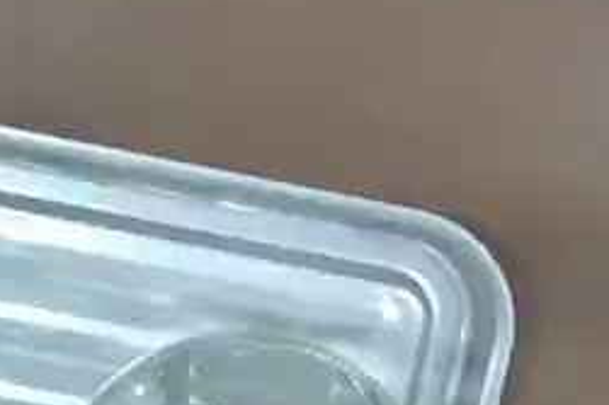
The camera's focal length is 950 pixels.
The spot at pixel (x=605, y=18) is 0.0 cm above the table.
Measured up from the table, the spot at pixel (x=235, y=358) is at 4.6 cm.
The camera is 22.8 cm above the table.
